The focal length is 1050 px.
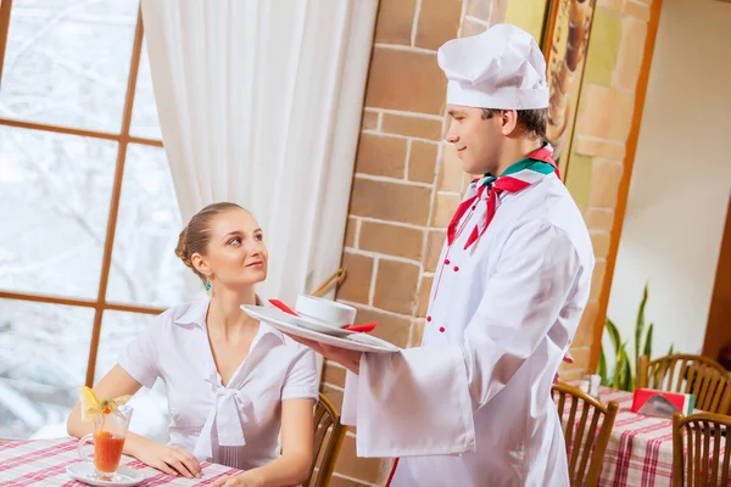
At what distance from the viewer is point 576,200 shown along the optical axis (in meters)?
4.29

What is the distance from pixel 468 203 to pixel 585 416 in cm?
136

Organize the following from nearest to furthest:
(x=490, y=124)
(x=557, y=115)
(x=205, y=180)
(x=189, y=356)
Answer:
(x=490, y=124) < (x=189, y=356) < (x=205, y=180) < (x=557, y=115)

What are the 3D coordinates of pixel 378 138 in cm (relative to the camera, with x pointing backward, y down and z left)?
(-316, -32, -4)

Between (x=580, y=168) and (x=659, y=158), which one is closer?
(x=580, y=168)

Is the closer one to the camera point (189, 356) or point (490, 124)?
point (490, 124)

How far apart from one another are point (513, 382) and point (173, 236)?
63.8 inches

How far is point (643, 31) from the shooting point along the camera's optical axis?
4543mm

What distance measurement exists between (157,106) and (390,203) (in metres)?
0.74

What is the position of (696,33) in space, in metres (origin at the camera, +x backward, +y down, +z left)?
(-5.19, -1.04, -1.63)

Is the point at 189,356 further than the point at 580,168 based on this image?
No

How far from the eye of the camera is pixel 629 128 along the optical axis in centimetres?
459

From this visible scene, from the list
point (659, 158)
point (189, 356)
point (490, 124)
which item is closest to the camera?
point (490, 124)

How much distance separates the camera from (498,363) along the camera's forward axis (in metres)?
1.75

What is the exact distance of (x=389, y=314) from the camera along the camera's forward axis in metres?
3.17

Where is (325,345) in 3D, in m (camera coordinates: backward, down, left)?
(-1.74, 0.17, 0.07)

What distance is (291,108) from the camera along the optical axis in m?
3.11

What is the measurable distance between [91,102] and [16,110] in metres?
0.22

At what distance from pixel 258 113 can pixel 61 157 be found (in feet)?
2.04

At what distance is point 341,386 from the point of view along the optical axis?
3215mm

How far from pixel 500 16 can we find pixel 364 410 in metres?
1.87

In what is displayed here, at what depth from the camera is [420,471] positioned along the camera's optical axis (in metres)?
2.04

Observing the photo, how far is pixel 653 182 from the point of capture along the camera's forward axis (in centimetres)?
523
